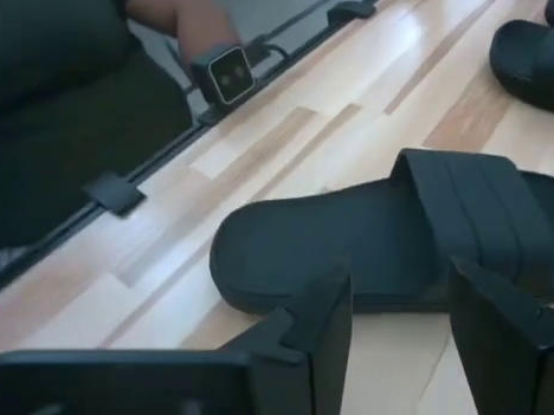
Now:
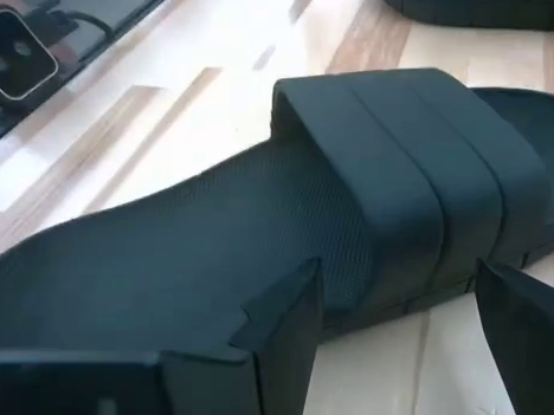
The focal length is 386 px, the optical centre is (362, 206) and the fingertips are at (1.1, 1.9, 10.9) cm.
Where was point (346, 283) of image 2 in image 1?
[416, 280]
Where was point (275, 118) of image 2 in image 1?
[395, 169]
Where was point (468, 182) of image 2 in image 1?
[499, 239]
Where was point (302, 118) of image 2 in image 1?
[413, 175]
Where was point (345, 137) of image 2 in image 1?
[434, 197]
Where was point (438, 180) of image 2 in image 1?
[481, 233]
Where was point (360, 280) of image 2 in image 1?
[423, 280]
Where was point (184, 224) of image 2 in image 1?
[326, 221]
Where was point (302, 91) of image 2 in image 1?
[416, 158]
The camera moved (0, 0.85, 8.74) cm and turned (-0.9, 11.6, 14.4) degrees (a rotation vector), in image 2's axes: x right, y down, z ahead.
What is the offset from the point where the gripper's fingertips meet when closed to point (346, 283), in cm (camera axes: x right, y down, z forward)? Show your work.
Match in image 1: (416, 280)
Lens distortion: small
Corrected for the turn = (416, 280) rotated by (0.9, -11.6, -14.4) degrees = (354, 267)
Parallax in y = 267 − 283 = -16 px
Pixels from centre = 267 − 206 = 61 px
Depth = (focal length × move down − pixels from centre × move ahead) ÷ parallax = (386 × 0.85 − 61 × 8.74) ÷ (-16) = (328.1 − 533.14) ÷ (-16) = -205.04 ÷ (-16) = 12.8 cm
Right of the camera = (x − centre x) × depth ÷ focal length = (346 − 362) × 12.8 ÷ 386 = -0.5 cm
Down from the camera = (y − centre y) × depth ÷ focal length = (283 − 206) × 12.8 ÷ 386 = 2.6 cm
From the fingertips = (right, down, depth) − fingertips = (-0.5, 2.6, 12.8) − (1.1, 1.9, 10.9) = (-1.6, 0.7, 1.9) cm
Is that point where the fingertips would close? no
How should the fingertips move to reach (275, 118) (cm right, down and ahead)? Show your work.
Match in image 1: (395, 169)
Lens distortion: small
Corrected for the turn = (395, 169) rotated by (0.9, -11.6, -14.4) degrees = (306, 165)
Parallax in y = 165 − 118 = 47 px
Pixels from centre = 165 − 206 = -41 px
Depth = (focal length × move down − pixels from centre × move ahead) ÷ parallax = (386 × 0.85 − (-41) × 8.74) ÷ 47 = (328.1 − (-358.34)) ÷ 47 = 686.44 ÷ 47 = 14.6 cm
Right of the camera = (x − centre x) × depth ÷ focal length = (275 − 362) × 14.6 ÷ 386 = -3.3 cm
Down from the camera = (y − centre y) × depth ÷ focal length = (118 − 206) × 14.6 ÷ 386 = -3.3 cm
From the fingertips = (right, down, depth) − fingertips = (-3.3, -3.3, 14.6) − (1.1, 1.9, 10.9) = (-4.4, -5.2, 3.7) cm
Is that point where the fingertips would close? no
